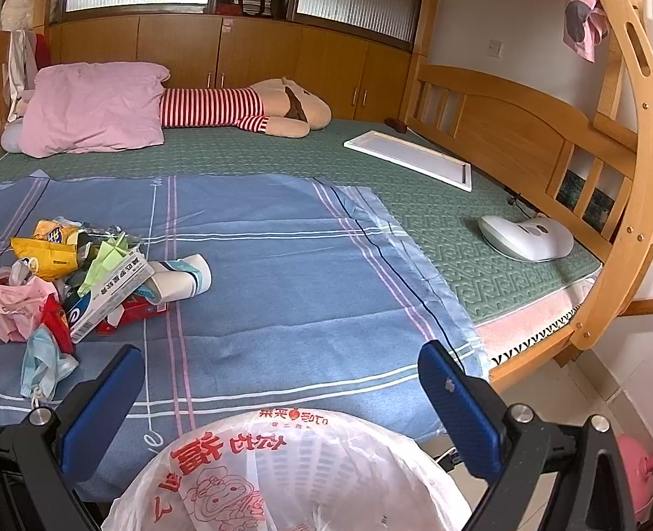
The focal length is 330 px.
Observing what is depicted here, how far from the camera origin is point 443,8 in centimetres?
131.8

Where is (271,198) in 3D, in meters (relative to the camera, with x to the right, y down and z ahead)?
(-0.117, -0.144, 0.686)

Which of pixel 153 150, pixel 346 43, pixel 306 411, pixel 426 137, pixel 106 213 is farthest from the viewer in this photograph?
pixel 426 137

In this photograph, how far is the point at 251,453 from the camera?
10.56 inches

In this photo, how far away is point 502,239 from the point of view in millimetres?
688

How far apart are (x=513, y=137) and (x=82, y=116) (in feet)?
5.198

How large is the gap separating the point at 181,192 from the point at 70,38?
117.8 cm

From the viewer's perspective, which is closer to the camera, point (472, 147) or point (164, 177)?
point (164, 177)

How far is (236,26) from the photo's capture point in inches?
45.82

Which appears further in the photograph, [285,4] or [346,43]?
[346,43]

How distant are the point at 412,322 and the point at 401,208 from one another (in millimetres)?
409

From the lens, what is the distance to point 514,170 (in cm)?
116.6

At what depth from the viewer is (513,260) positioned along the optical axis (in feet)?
2.325

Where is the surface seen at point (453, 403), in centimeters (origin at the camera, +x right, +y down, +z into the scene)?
(3.9, 4.1, 8.7)

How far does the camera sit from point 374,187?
34.77 inches

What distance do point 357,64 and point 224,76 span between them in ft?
2.299

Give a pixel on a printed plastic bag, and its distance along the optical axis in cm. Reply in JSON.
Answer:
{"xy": [288, 493], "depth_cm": 29.3}

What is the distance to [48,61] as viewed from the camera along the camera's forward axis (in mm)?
815
